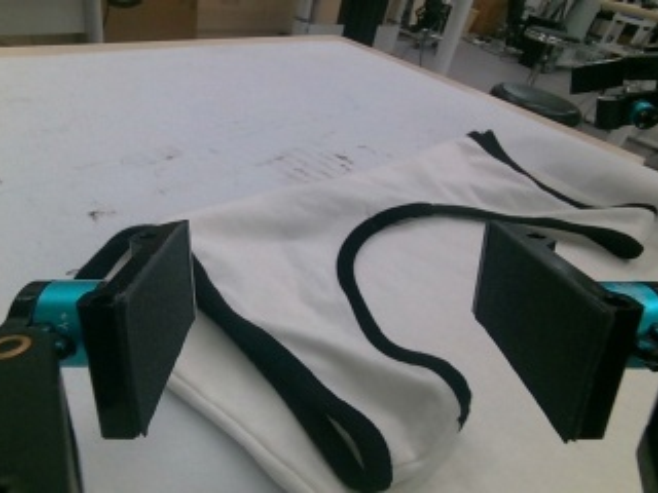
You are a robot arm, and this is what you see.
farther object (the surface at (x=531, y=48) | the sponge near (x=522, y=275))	Not found
3D distance between the surface at (x=165, y=354) and the surface at (x=110, y=97) (mm)	316
